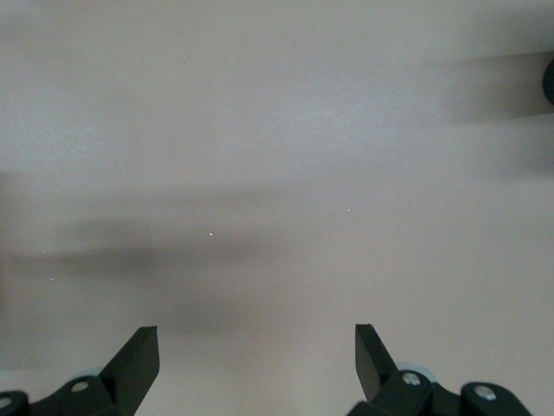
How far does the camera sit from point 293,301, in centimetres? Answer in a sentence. The depth is 61.6 centimetres.
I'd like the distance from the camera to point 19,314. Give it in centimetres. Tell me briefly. Roughly 63.6 centimetres from the viewpoint.
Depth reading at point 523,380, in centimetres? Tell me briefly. Roughly 62.9 centimetres from the viewpoint.
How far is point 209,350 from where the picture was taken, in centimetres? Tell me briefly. 63.7 centimetres from the camera.
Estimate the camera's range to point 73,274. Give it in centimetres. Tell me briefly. Close to 62.0 centimetres.
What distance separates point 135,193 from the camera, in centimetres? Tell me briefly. About 59.1 centimetres from the camera.
